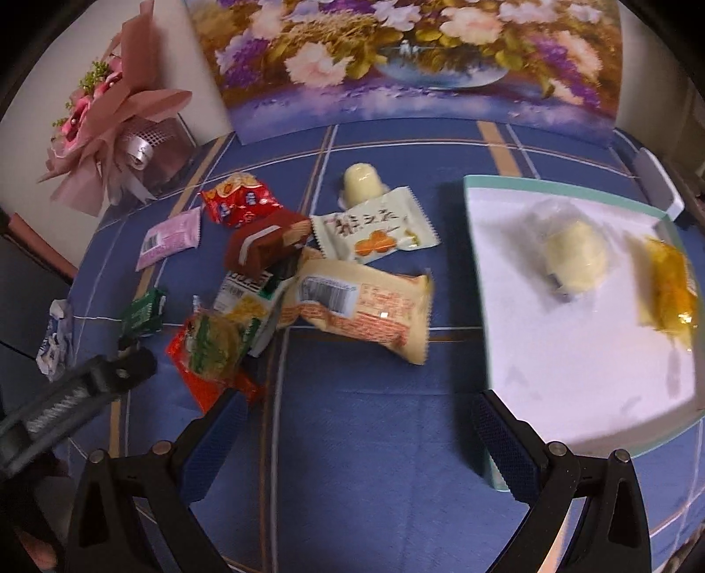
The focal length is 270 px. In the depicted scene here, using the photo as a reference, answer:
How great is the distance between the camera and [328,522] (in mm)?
141

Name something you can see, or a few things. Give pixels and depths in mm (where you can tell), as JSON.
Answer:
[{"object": "pink bouquet", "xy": [115, 128]}, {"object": "flower painting", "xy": [396, 57]}, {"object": "white tray", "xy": [520, 334], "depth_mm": 163}, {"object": "beige packet", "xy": [361, 308], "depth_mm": 160}, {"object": "yellow packet", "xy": [669, 290]}, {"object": "pale round snack", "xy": [573, 260], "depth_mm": 141}]

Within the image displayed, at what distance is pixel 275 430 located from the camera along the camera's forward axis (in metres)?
0.173

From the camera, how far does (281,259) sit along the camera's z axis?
0.750 ft

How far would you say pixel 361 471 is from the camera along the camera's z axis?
15.3cm

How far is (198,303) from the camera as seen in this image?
0.223m

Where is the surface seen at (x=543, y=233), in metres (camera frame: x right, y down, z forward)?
(0.162, -0.066, 0.187)

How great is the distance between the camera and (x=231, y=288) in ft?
0.645

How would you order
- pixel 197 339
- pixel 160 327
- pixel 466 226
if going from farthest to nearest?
pixel 160 327 → pixel 466 226 → pixel 197 339

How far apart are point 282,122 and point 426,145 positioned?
0.684 ft

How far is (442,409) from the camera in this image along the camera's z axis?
0.159 m

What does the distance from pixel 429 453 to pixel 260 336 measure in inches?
5.43

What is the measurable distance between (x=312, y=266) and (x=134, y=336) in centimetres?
22.6

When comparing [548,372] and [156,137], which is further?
[156,137]

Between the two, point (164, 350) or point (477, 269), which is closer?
point (477, 269)

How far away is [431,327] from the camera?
18.1 cm

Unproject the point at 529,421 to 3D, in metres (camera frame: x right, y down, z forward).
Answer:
(0.113, 0.073, 0.140)

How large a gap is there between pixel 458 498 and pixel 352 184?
0.249 metres
